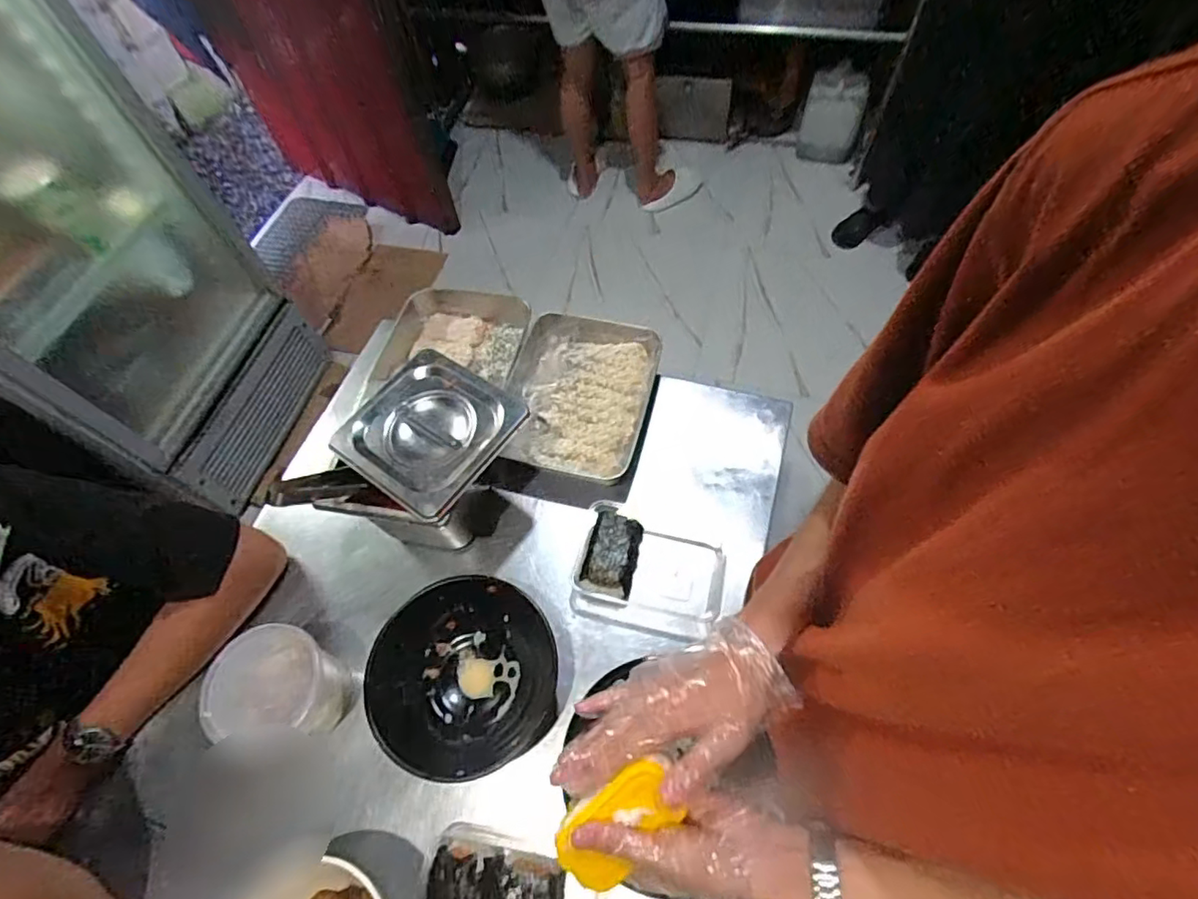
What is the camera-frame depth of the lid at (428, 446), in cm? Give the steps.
Opposite edges: (476, 374), (376, 489)
Physical span parallel to the image plane ≈ 16.6 cm
Span in the image = √((476 - 376)² + (489 - 374)²) = 152 px
Focal length ≈ 590 px
Distance = focal length · physical span / span in the image = 590 · 16.6 / 152 = 64.4 cm
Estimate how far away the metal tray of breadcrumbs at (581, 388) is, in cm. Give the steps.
Opposite edges: (596, 318), (559, 472)
Physical span parallel to the image plane ≈ 21.8 cm
Span in the image = √((596 - 559)² + (472 - 318)²) = 158 px
Distance = focal length · physical span / span in the image = 590 · 21.8 / 158 = 81.4 cm
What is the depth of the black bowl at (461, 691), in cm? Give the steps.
Opposite edges: (462, 574), (462, 782)
Physical span parallel to the image plane ≈ 22.2 cm
Span in the image = 782 - 574 = 208 px
Distance = focal length · physical span / span in the image = 590 · 22.2 / 208 = 63.0 cm
